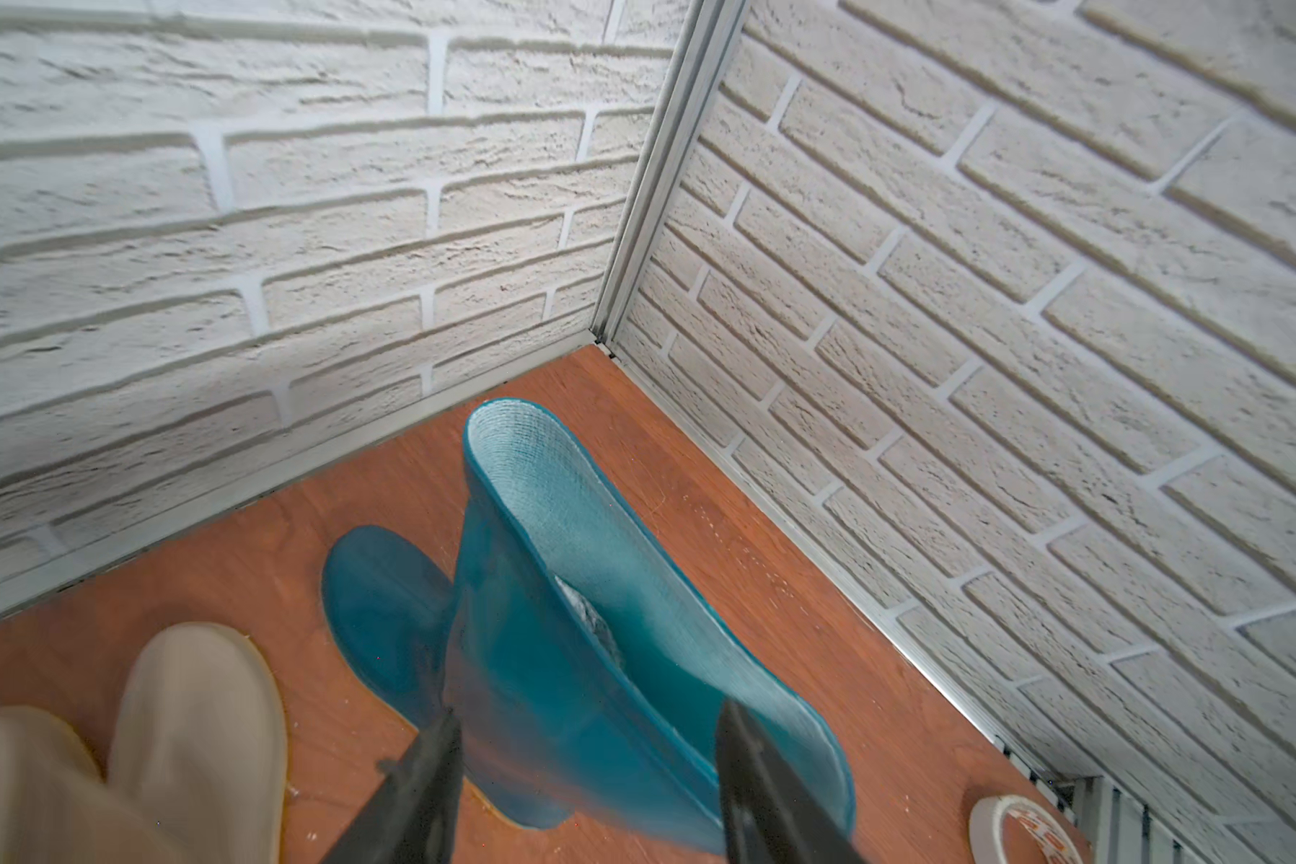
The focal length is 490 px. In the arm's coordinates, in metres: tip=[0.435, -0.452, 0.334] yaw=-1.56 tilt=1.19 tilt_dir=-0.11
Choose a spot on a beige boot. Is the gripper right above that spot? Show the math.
Beige boot: pixel (197, 760)
Going straight down, the gripper lands at: (466, 839)
Error right in the image ≈ -0.172 m
Error up in the image ≈ 0.034 m
Image right, in the arm's axes = (cos(yaw), sin(yaw)) = (cos(-1.56), sin(-1.56)) = (0.011, -1.000)
Image up, in the arm's axes = (-sin(yaw), cos(yaw)) = (1.000, 0.011)
Move = error right × image right + error up × image up = -0.172 × (0.011, -1.000) + 0.034 × (1.000, 0.011) = (0.032, 0.172) m
New position = tip + move = (0.435, -0.452) + (0.032, 0.172) = (0.467, -0.280) m
Length of the move = √(0.032² + 0.172²) = 0.175 m
Lined up (within 0.02 m)? 0.175 ≥ 0.02, so no
